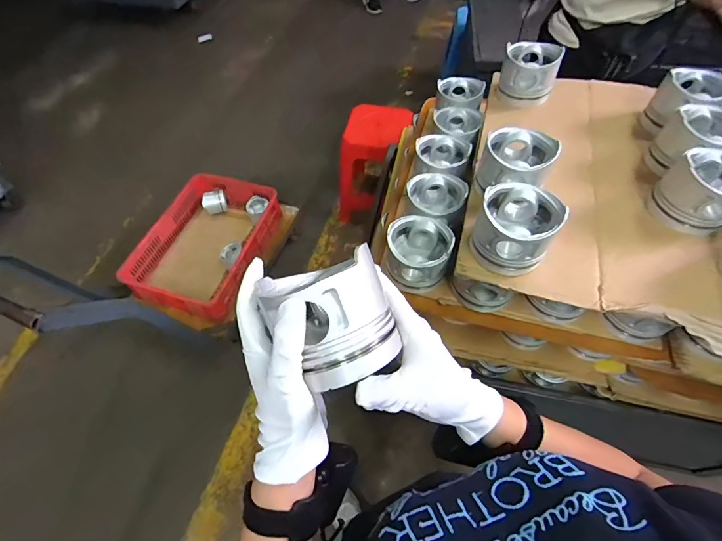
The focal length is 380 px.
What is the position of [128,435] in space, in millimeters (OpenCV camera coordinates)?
(-1075, 763, 1740)

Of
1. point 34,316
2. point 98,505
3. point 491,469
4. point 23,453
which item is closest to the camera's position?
point 491,469

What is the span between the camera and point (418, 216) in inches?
24.03

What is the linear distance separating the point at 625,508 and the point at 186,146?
2.779 metres

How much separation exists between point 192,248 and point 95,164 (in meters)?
1.239

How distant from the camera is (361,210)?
183.9 centimetres

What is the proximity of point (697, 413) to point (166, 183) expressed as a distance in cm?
278.1

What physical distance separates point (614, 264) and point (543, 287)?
0.121 m

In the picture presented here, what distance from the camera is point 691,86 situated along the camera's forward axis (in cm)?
66.2

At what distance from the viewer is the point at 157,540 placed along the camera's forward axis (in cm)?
168.0

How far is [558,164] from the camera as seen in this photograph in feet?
1.978

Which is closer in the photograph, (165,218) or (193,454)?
(165,218)

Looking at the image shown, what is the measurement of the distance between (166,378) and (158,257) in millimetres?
680

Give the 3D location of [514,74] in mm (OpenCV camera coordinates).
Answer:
(288, -366, 704)

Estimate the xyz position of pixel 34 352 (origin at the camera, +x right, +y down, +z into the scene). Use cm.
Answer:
(-133.0, 33.6, 153.4)

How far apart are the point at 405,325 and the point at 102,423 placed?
192.5 cm

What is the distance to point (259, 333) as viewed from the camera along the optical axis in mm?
315

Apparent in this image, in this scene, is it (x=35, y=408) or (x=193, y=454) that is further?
(x=193, y=454)

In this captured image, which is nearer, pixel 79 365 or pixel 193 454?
pixel 79 365

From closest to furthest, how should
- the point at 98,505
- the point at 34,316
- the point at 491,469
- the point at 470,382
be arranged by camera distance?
the point at 491,469
the point at 470,382
the point at 34,316
the point at 98,505

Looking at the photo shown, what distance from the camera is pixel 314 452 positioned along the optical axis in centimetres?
30.6

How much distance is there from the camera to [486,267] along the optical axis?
21.16 inches

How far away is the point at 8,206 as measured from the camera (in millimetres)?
1928
